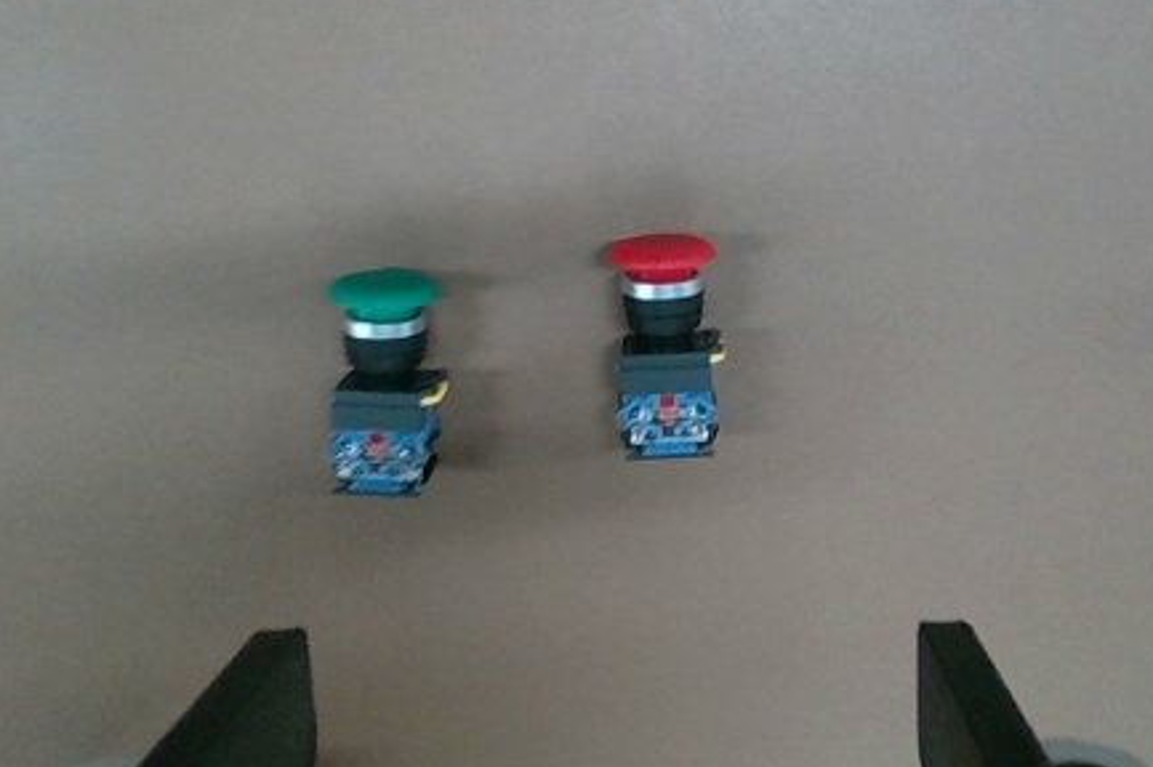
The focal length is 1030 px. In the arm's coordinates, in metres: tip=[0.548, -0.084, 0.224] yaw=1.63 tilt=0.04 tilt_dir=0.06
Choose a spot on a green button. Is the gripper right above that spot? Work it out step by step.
Green button: at (382, 366)
Spot straight below the gripper: (646, 342)
Error right in the picture ≈ -0.096 m
Error up in the picture ≈ -0.006 m
Picture right, in the arm's axes = (cos(yaw), sin(yaw)) = (cos(1.63), sin(1.63)) = (-0.059, 0.998)
Picture up, in the arm's axes = (-sin(yaw), cos(yaw)) = (-0.998, -0.059)
Move = error right × picture right + error up × picture up = -0.096 × (-0.059, 0.998) + (-0.006) × (-0.998, -0.059) = (0.012, -0.095) m
Goal = tip + move = (0.548, -0.084) + (0.012, -0.095) = (0.560, -0.179) m
Distance to move = √(0.012² + (-0.095)²) = 0.096 m
Lined up (within 0.02 m)? 0.096 ≥ 0.02, so no
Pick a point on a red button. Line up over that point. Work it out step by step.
Red button: at (659, 344)
Spot straight below the gripper: (646, 342)
Error right in the picture ≈ 0.004 m
Error up in the picture ≈ -0.001 m
Picture right, in the arm's axes = (cos(yaw), sin(yaw)) = (cos(1.63), sin(1.63)) = (-0.059, 0.998)
Picture up, in the arm's axes = (-sin(yaw), cos(yaw)) = (-0.998, -0.059)
Move = error right × picture right + error up × picture up = 0.004 × (-0.059, 0.998) + (-0.001) × (-0.998, -0.059) = (0.001, 0.004) m
Goal = tip + move = (0.548, -0.084) + (0.001, 0.004) = (0.549, -0.080) m
Distance to move = √(0.001² + 0.004²) = 0.004 m
Lined up to begin with (within 0.02 m)? 0.004 < 0.02, so yes
